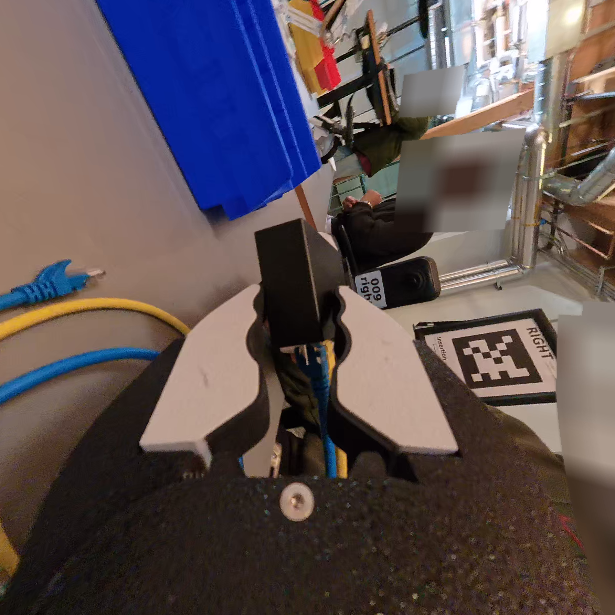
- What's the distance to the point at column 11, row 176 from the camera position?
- 5.2 in
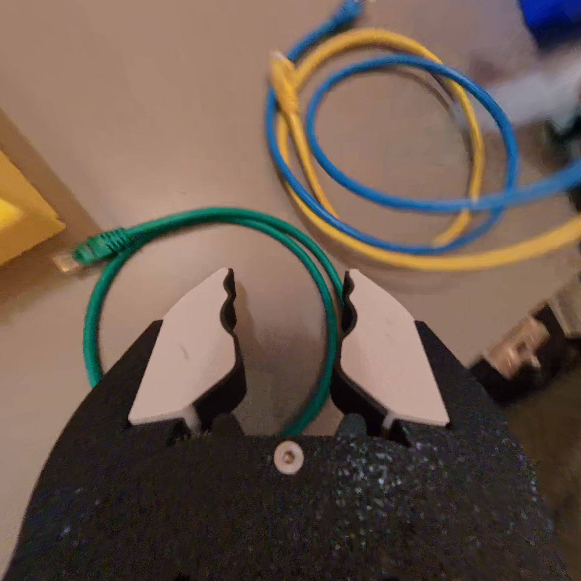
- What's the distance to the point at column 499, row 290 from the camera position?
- 8.7 in
